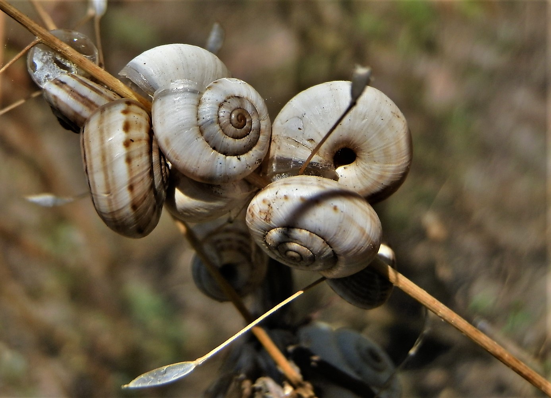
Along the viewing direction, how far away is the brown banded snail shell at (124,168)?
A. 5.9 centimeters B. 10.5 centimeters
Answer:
A. 5.9 centimeters
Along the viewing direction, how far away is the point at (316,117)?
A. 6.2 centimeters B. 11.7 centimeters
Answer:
A. 6.2 centimeters
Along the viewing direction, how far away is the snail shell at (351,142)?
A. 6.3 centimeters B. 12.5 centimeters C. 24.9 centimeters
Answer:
A. 6.3 centimeters
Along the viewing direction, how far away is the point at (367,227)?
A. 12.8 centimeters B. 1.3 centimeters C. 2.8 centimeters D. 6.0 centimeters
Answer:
D. 6.0 centimeters
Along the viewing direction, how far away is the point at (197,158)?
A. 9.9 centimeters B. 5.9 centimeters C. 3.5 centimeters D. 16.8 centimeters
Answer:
B. 5.9 centimeters
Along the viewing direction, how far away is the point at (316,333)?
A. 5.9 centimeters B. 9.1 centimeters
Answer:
B. 9.1 centimeters
